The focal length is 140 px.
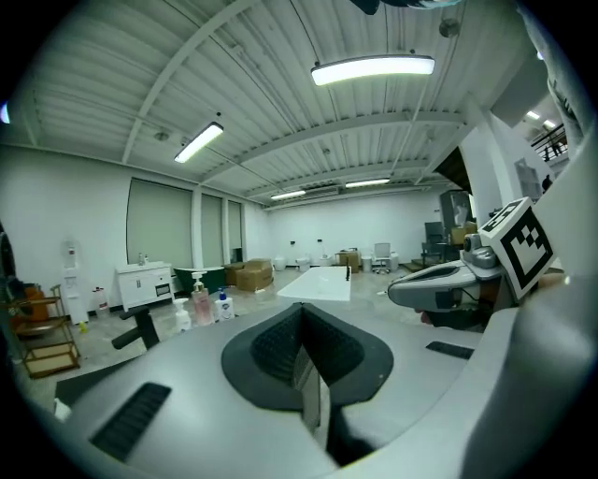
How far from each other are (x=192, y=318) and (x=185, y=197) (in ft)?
9.518

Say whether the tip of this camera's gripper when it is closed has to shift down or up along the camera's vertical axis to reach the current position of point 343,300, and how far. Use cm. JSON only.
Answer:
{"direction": "down", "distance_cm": 52.3}

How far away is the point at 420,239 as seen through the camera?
3979mm

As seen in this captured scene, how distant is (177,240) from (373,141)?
483.0cm

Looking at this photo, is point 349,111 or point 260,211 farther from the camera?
point 260,211

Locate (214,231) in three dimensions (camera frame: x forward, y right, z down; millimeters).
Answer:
(3854, -2541, -116)

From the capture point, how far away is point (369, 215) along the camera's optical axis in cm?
464.6

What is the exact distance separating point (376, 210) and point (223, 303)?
5.135 metres

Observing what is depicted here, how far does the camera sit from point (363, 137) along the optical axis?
2.224 m

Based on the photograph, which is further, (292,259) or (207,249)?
(292,259)

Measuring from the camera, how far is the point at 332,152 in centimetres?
275.5

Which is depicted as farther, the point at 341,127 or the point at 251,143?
the point at 251,143

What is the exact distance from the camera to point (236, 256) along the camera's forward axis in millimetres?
4676

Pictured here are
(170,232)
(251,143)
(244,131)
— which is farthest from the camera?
(170,232)

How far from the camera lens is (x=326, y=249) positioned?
17.141 ft

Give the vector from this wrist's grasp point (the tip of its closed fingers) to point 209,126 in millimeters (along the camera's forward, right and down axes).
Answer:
(1216, -1127, -1407)

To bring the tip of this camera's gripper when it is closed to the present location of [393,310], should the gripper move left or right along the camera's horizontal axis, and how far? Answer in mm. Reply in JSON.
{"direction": "right", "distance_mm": 1386}

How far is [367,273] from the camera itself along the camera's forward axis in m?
3.941

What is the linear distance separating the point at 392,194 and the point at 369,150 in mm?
2474

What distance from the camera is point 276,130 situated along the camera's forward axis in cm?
200.0

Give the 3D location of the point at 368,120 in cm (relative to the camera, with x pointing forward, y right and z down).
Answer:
(164.6, 102.9, -172.4)

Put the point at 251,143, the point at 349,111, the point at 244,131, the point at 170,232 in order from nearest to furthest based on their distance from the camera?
1. the point at 349,111
2. the point at 244,131
3. the point at 251,143
4. the point at 170,232

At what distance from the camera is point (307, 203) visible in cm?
550.2

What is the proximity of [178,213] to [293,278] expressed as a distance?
3.559 m

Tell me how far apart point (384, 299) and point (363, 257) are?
89.82 inches

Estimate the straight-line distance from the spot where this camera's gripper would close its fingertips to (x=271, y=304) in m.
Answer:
2.613

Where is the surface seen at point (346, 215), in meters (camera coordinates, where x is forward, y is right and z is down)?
(4.957, 1.679, -0.718)
